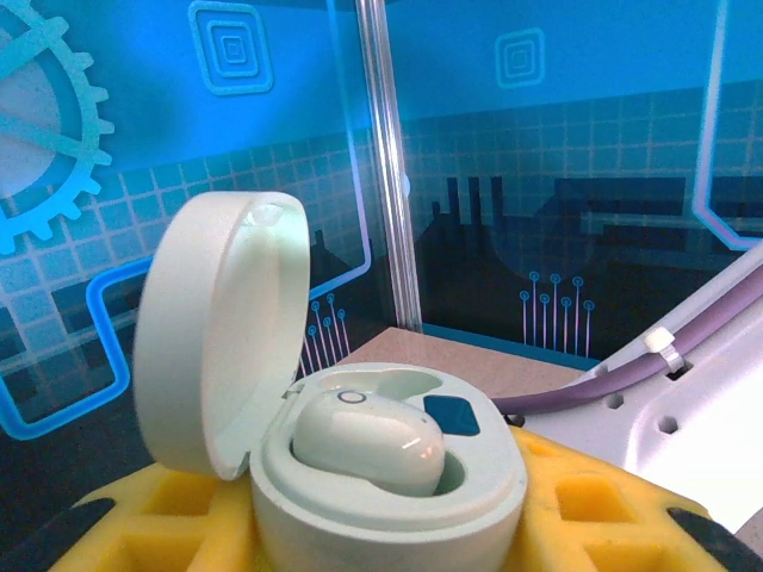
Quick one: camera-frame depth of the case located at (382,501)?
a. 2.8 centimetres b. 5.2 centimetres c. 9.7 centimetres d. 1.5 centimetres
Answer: b
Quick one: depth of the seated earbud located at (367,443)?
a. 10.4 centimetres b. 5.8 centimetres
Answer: b
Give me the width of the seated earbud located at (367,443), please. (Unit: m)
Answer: 0.012 metres
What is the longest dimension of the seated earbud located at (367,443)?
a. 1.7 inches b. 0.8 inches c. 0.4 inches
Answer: b
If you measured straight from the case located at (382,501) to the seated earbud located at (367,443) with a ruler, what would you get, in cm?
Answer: 0.8 centimetres
